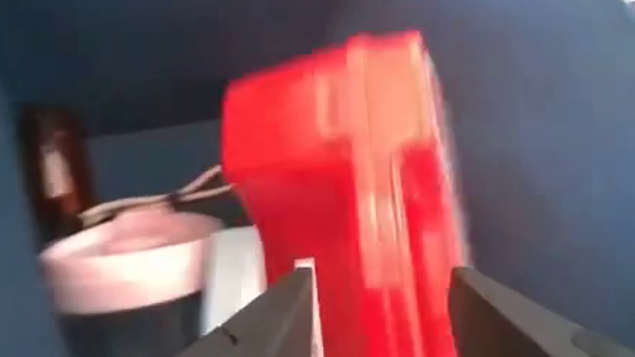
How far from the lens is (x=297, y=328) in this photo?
0.082 metres

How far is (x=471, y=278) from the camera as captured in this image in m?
0.095

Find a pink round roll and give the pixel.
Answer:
[123, 267]

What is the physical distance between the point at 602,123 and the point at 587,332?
7.27 inches

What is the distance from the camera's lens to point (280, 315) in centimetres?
7.7

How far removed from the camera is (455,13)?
0.274 m

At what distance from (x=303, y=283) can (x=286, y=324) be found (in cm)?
1.9

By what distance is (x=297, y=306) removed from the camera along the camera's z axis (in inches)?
3.24

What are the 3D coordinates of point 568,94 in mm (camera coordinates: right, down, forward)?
(124, -41, 231)

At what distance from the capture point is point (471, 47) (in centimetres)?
26.8

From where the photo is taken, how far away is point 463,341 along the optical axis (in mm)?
92

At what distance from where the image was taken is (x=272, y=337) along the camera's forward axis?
2.73 inches

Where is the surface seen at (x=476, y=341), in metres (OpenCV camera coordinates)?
(0.030, 0.031, 0.086)
